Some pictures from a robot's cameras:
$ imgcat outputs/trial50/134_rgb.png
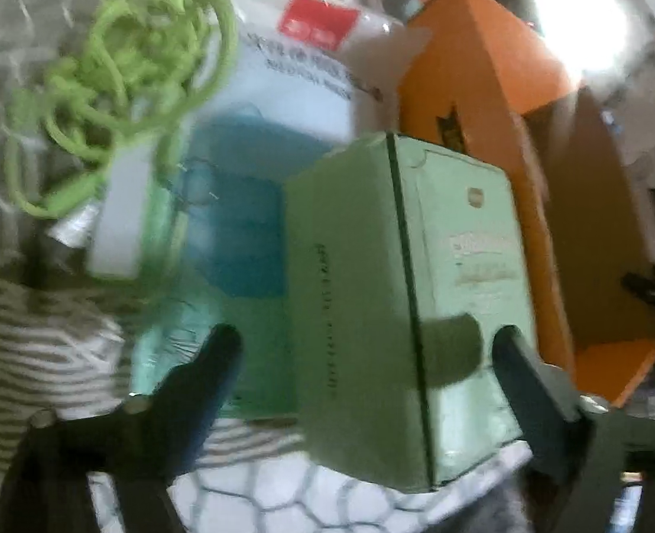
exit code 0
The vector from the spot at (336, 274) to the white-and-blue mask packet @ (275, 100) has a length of 11 centimeters.
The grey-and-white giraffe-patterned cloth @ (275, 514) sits 15 centimeters from the camera.
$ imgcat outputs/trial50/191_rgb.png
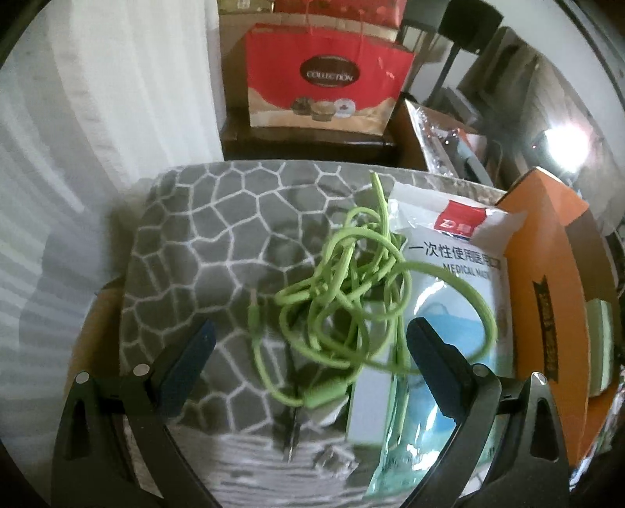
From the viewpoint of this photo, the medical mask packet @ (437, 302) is 15 centimeters away.
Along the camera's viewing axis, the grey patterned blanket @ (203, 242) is 18 centimeters out.
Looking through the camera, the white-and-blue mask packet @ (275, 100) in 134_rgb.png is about 18 centimeters away.
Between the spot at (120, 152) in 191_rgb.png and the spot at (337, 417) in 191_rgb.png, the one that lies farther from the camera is the spot at (120, 152) in 191_rgb.png.
